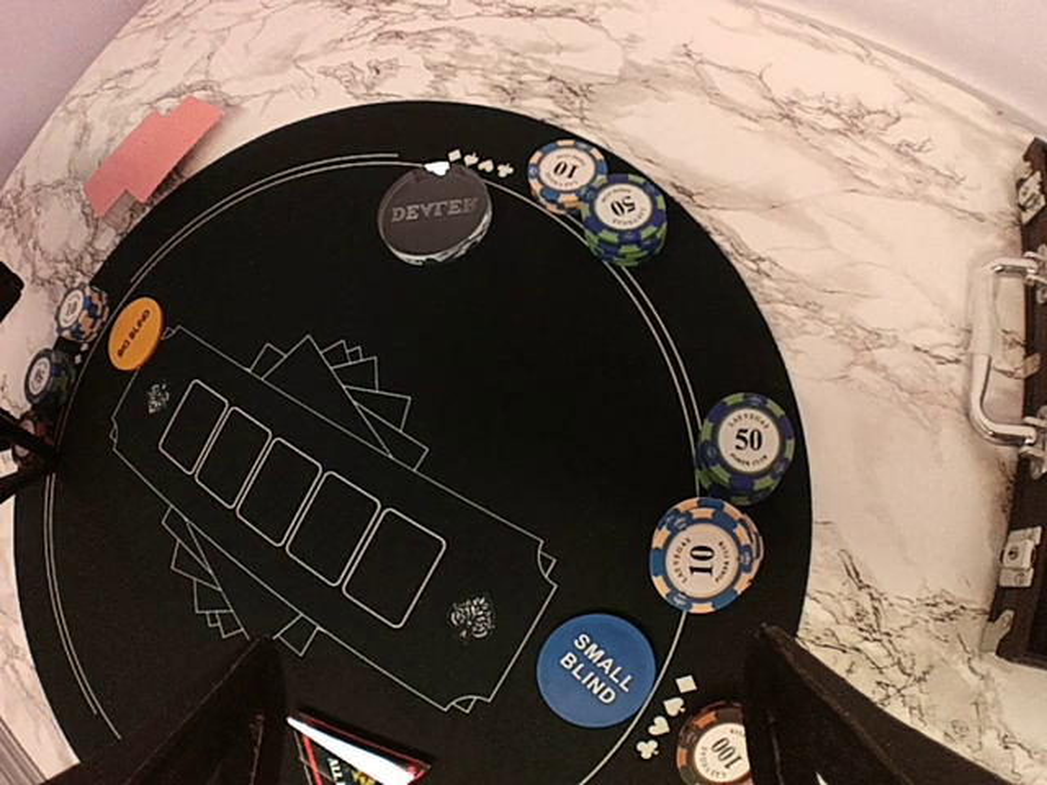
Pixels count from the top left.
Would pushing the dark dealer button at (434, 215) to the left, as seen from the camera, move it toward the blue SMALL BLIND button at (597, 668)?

no

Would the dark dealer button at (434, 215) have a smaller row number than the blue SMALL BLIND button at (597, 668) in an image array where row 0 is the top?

yes

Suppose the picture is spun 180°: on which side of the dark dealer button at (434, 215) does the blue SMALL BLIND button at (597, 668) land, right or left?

left

